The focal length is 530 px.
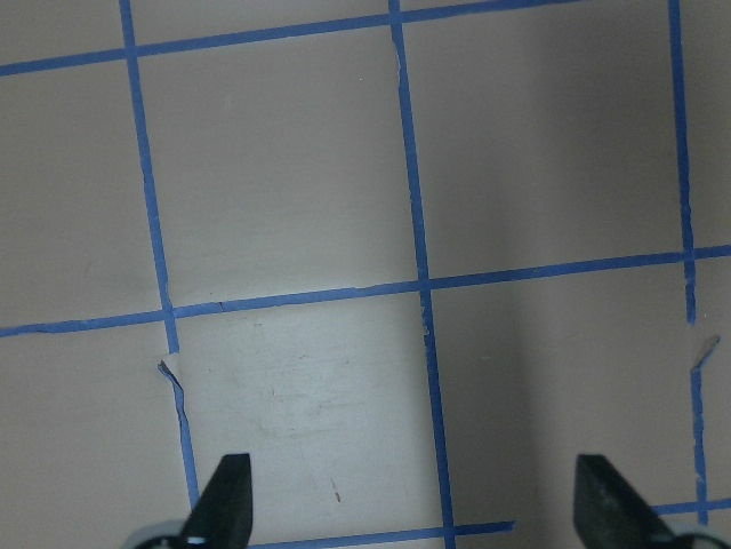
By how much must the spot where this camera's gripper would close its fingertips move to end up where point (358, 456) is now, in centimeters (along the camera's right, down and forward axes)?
(-2.4, 11.7, 34.7)

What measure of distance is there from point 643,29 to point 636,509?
0.478 metres

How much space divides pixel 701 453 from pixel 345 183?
42.2 centimetres

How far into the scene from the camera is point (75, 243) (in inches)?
19.43

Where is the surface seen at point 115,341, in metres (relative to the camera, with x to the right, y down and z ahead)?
(-0.242, 0.064, 0.502)

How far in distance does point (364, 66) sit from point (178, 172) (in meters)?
0.195

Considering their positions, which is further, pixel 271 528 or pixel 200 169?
pixel 271 528

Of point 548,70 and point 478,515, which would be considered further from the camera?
point 478,515

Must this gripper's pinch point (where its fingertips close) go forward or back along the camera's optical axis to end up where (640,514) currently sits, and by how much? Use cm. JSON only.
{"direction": "back", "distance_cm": 4.7}

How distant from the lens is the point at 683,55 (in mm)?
467

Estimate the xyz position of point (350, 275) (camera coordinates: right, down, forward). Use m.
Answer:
(-0.019, 0.001, 0.491)

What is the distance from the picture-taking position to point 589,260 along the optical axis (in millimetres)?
485

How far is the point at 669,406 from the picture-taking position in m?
0.496

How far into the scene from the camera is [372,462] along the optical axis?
50.7 cm

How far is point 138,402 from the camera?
507 mm

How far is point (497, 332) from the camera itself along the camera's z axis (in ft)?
1.617

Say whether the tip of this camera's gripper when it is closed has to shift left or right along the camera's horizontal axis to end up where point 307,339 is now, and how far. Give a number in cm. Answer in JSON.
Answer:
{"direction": "left", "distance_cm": 7.1}

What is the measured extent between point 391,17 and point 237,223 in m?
0.231

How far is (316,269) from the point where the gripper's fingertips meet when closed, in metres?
0.342

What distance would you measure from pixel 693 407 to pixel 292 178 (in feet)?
1.416

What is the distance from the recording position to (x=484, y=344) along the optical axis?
0.494m

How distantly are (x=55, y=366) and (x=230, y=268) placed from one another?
196 mm

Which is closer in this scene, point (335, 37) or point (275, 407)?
point (335, 37)

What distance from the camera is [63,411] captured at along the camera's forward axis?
0.509 meters

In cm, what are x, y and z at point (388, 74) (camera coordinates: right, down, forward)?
(1.6, -17.8, 47.3)
